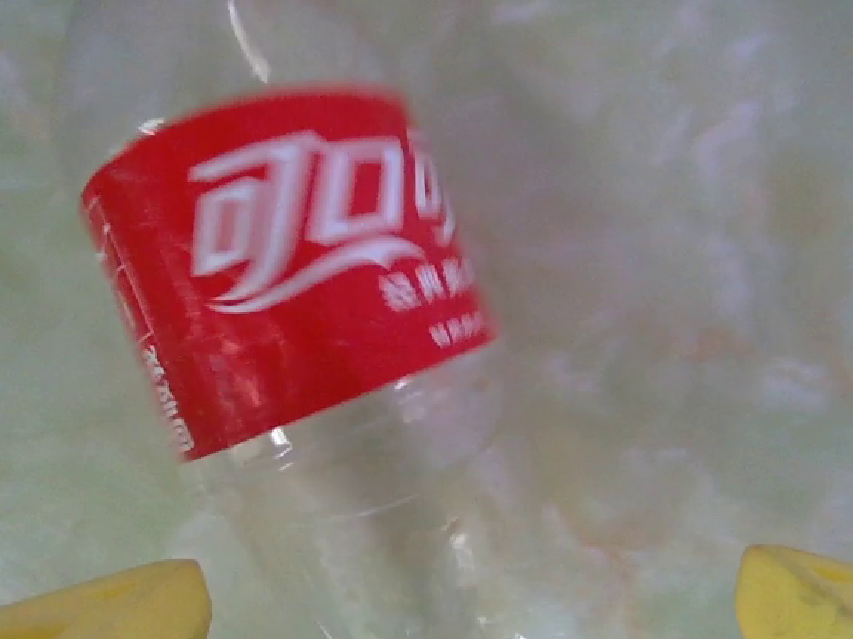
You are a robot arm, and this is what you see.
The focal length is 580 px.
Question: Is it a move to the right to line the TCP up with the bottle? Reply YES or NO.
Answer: NO.

